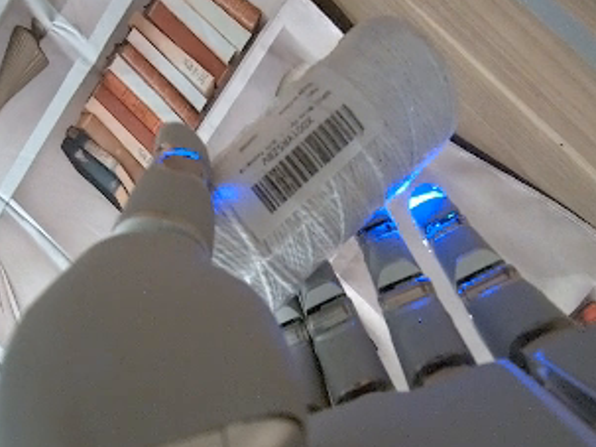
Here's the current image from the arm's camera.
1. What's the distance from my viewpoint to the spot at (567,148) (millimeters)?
That's 357 millimeters.
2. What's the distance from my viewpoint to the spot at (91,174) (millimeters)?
That's 512 millimeters.
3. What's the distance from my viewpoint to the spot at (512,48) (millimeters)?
That's 313 millimeters.
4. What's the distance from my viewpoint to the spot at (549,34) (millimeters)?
That's 277 millimeters.
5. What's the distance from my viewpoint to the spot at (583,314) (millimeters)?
That's 430 millimeters.
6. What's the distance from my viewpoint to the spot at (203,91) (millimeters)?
That's 492 millimeters.
